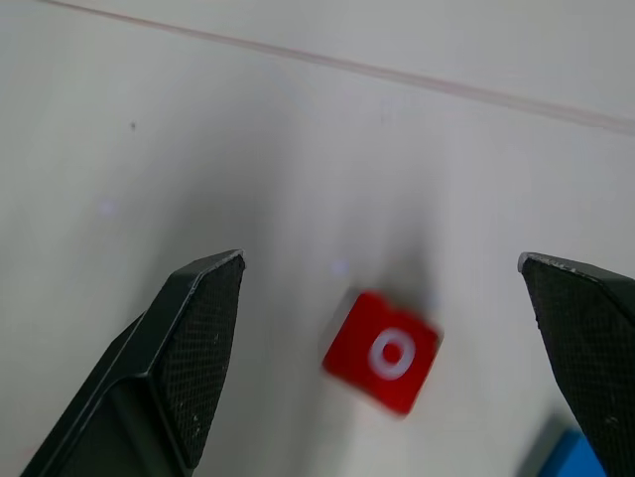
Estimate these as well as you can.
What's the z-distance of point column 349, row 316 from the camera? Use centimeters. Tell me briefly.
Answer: The z-distance from the camera to point column 349, row 316 is 13.4 centimeters.
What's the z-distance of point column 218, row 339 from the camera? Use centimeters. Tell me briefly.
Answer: The z-distance from the camera to point column 218, row 339 is 8.2 centimeters.
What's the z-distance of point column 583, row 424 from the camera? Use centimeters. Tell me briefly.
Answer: The z-distance from the camera to point column 583, row 424 is 7.6 centimeters.
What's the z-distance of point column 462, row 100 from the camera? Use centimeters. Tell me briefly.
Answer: The z-distance from the camera to point column 462, row 100 is 19.0 centimeters.
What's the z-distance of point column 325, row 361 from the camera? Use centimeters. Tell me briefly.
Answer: The z-distance from the camera to point column 325, row 361 is 12.8 centimeters.
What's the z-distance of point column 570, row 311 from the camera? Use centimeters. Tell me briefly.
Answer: The z-distance from the camera to point column 570, row 311 is 7.9 centimeters.
